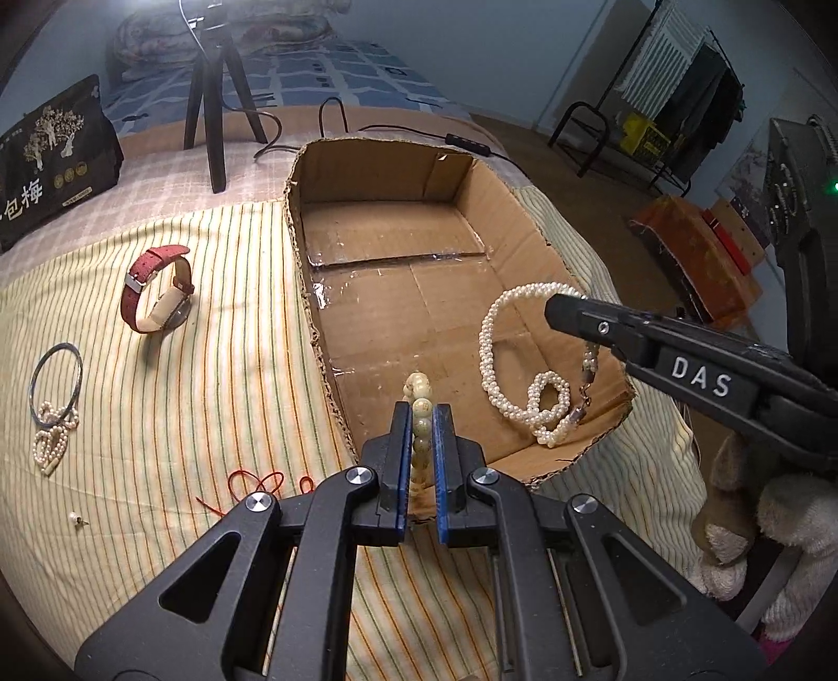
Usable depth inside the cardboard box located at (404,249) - 5.5 centimetres
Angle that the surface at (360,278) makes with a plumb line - 87°
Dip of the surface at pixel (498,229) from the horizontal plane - 83°
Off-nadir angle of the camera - 34°
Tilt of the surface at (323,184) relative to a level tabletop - 82°
